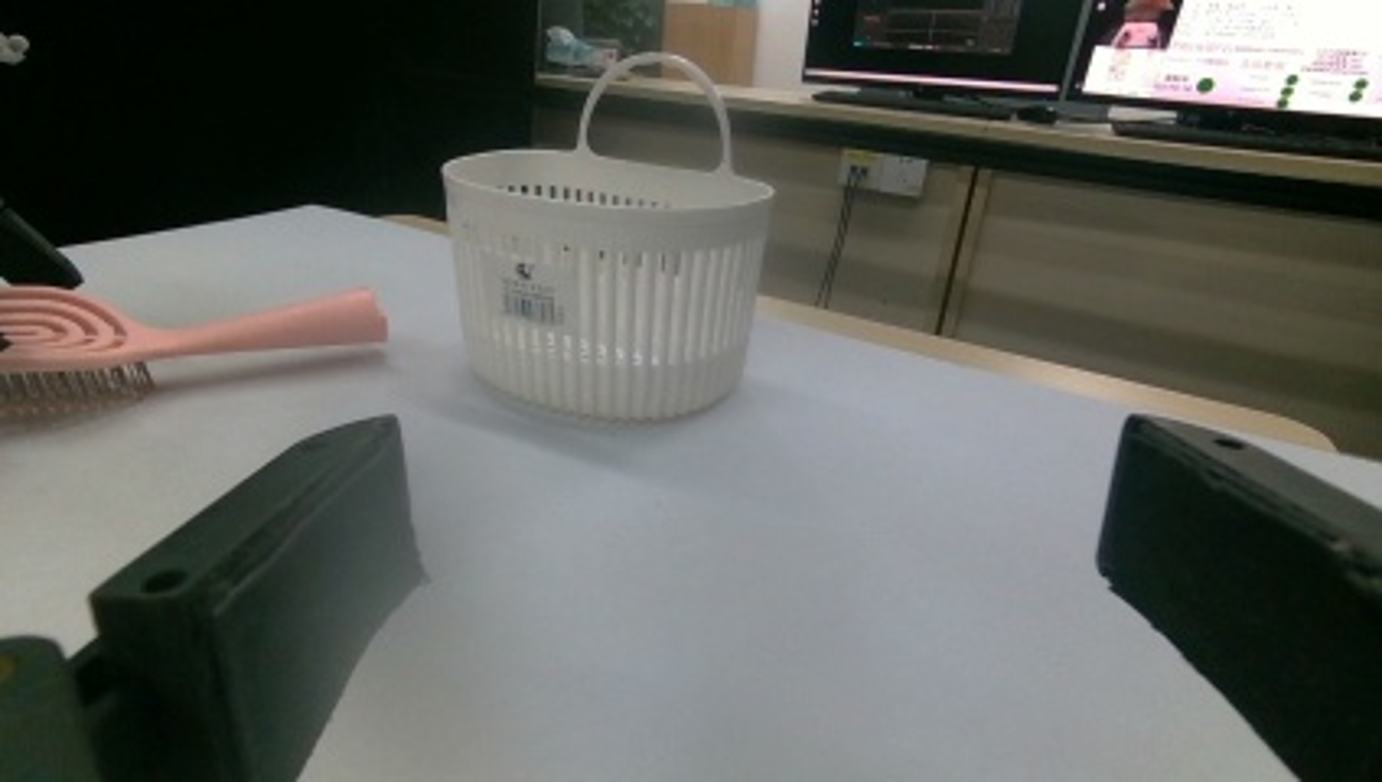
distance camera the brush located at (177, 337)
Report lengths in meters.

The brush located at (177, 337) sits about 0.322 m away.

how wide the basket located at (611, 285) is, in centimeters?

About 14.6 cm across.

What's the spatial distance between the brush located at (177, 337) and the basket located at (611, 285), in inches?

roughly 8.1 in

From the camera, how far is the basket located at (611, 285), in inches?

That's 11.6 in.

